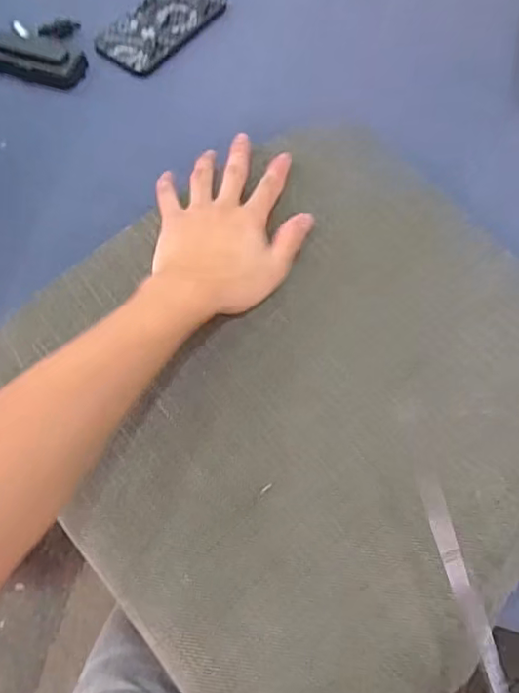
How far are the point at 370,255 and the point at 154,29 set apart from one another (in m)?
0.405

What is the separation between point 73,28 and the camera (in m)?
0.683

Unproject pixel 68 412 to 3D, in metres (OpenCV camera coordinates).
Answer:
(-0.107, 0.037, 0.322)

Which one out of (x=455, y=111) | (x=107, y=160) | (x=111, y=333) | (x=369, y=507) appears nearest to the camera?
(x=111, y=333)

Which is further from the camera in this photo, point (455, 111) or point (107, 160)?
point (455, 111)

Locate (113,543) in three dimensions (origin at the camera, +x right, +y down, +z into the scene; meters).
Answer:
(-0.104, 0.141, 0.409)

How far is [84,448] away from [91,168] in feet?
1.264

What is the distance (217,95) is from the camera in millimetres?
662

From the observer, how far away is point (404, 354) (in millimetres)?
471

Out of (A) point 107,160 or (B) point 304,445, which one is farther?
(A) point 107,160

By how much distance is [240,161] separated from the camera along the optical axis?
0.524 metres

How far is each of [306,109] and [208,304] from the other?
0.350 m

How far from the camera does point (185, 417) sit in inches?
17.34

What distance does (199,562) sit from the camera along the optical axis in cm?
40.4

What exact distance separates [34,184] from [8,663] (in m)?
0.895

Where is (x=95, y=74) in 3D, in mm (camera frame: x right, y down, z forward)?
(-185, -305, 654)

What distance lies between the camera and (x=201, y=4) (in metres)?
0.705

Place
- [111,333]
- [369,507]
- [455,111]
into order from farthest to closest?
1. [455,111]
2. [369,507]
3. [111,333]

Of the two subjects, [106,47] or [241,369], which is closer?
[241,369]

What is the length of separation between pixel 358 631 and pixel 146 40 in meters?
0.648

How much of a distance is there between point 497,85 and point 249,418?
53.4cm

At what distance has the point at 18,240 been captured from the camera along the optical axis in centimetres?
57.2

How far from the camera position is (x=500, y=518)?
43.0 cm
